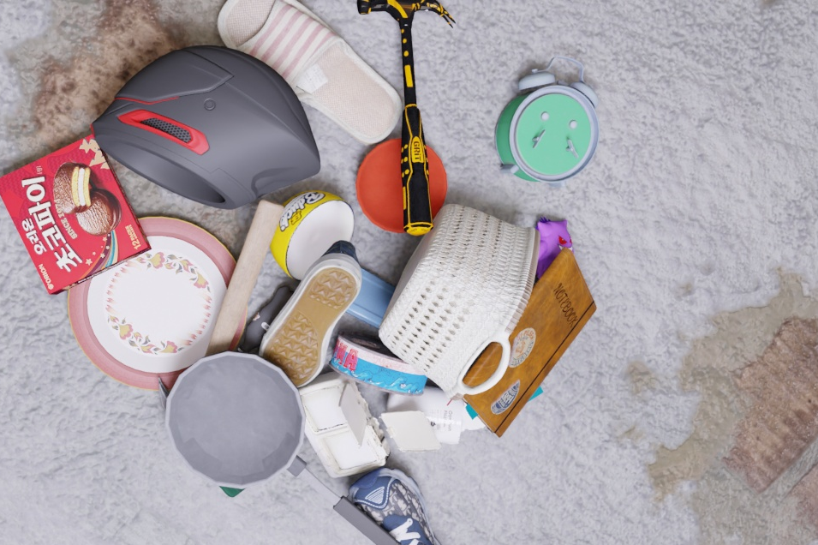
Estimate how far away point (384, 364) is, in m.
1.007
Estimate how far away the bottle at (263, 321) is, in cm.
104.6
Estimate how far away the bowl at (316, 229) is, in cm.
100.4
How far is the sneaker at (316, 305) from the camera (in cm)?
100.4
